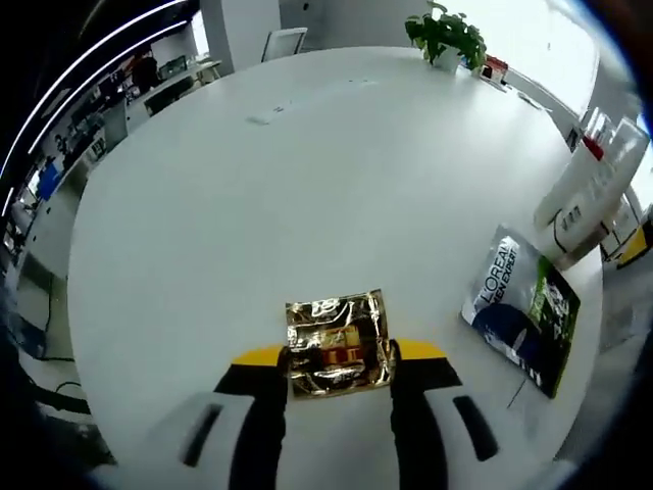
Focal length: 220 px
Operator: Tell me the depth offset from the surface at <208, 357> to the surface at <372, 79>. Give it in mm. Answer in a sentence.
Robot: The front-to-back separation from the surface at <208, 357> back to the surface at <372, 79> is 268mm.
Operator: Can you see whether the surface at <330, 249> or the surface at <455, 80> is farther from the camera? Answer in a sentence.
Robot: Given the surface at <330, 249> and the surface at <455, 80>, the farther one from the lens is the surface at <455, 80>.
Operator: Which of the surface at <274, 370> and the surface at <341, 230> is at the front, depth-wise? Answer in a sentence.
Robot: Out of the surface at <274, 370> and the surface at <341, 230>, closest to the camera is the surface at <274, 370>.
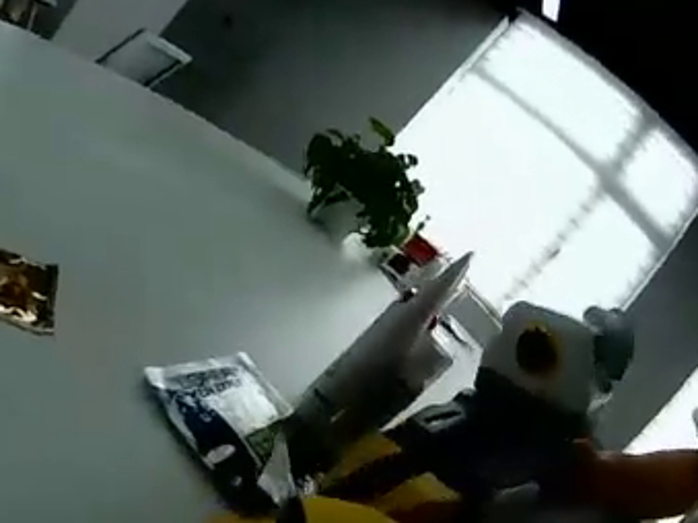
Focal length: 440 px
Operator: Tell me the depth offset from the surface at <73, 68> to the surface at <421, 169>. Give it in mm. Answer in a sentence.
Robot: The front-to-back separation from the surface at <73, 68> back to the surface at <421, 169> is 2006mm.
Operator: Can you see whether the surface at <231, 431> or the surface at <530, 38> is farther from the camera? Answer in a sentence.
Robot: Given the surface at <231, 431> and the surface at <530, 38>, the farther one from the lens is the surface at <530, 38>.
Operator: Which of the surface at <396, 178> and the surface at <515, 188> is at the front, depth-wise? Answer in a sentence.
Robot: Out of the surface at <396, 178> and the surface at <515, 188>, closest to the camera is the surface at <396, 178>.
